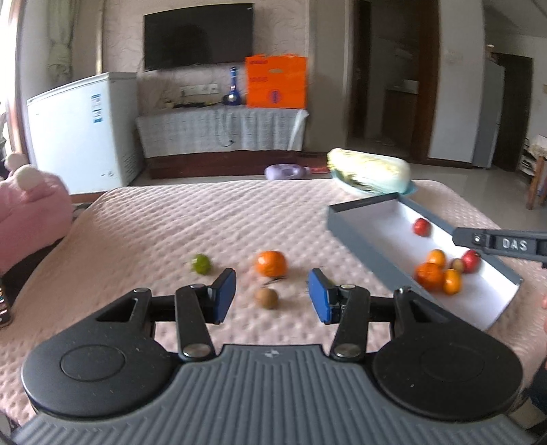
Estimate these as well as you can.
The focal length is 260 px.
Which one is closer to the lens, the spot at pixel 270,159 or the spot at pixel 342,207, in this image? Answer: Comparing the spot at pixel 270,159 and the spot at pixel 342,207, the smaller distance from the camera belongs to the spot at pixel 342,207.
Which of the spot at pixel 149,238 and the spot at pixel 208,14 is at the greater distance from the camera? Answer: Comparing the spot at pixel 149,238 with the spot at pixel 208,14, the object at greater depth is the spot at pixel 208,14.
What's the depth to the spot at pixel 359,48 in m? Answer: The distance between the lens and the spot at pixel 359,48 is 2.82 metres.
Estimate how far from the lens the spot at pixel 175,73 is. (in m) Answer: The camera is separated from the spot at pixel 175,73 by 1.82 metres.
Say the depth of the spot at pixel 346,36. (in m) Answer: The camera is separated from the spot at pixel 346,36 by 1.77 metres.
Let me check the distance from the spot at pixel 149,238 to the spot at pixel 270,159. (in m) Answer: Going straight from the spot at pixel 149,238 to the spot at pixel 270,159 covers 1.55 metres.
